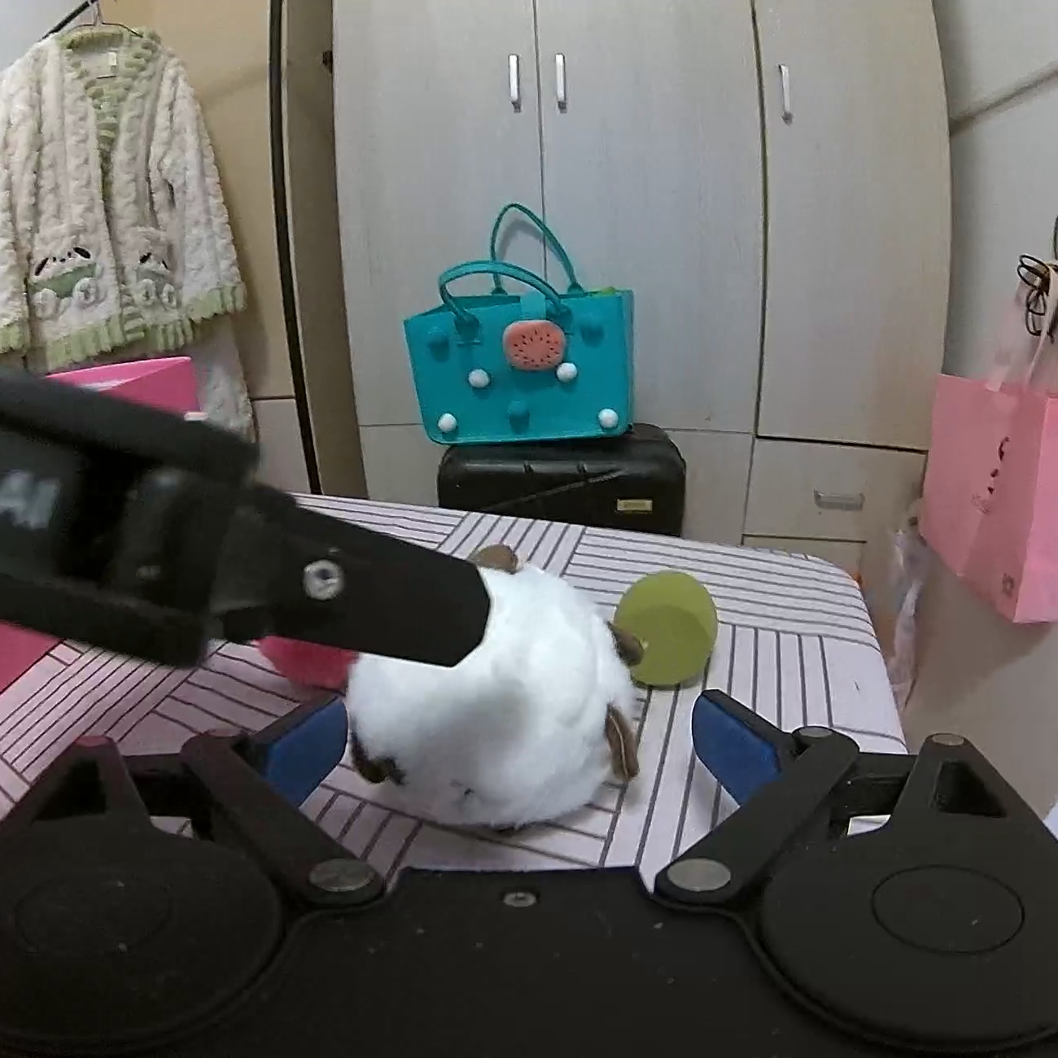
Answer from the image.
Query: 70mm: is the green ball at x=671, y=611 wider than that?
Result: No.
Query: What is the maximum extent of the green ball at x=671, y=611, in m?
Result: 0.042m.
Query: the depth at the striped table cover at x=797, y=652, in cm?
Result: 23.6cm.
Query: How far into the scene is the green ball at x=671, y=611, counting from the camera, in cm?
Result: 20.9cm.
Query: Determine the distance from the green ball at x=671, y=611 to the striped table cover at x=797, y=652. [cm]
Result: 7.2cm.
